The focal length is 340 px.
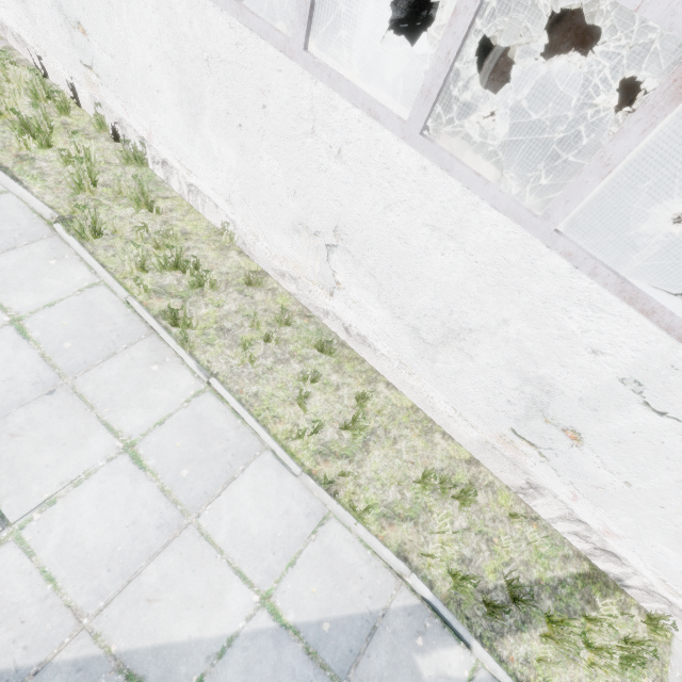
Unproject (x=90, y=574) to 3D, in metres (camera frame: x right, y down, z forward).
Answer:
(-2.15, 2.01, 2.93)

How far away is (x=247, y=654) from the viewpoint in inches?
116

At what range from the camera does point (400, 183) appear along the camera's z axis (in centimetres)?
305

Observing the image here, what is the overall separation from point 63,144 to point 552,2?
29.3 ft

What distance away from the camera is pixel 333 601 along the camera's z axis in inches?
130

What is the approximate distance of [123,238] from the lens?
4.80 metres

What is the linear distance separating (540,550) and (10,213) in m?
7.94

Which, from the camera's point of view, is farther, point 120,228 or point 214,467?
point 120,228

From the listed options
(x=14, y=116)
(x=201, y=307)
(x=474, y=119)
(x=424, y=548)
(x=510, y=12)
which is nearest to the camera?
(x=424, y=548)

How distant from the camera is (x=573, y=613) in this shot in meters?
3.88

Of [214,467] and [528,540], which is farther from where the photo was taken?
[528,540]

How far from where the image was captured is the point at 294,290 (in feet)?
16.5

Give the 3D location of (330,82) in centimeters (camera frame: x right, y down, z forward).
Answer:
(-9, -225, 297)

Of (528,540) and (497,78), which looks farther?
(497,78)

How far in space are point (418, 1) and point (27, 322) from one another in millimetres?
14031

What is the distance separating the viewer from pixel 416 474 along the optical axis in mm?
4207

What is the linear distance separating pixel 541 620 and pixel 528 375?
9.15 ft

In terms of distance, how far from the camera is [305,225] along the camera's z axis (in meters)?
4.11

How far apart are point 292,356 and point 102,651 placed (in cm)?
319

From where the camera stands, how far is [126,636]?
2795 mm

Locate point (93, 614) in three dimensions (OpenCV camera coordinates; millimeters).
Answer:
(-2041, 2251, 2809)

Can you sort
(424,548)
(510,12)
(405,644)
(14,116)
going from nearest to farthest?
1. (405,644)
2. (424,548)
3. (14,116)
4. (510,12)

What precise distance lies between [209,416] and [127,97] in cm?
479
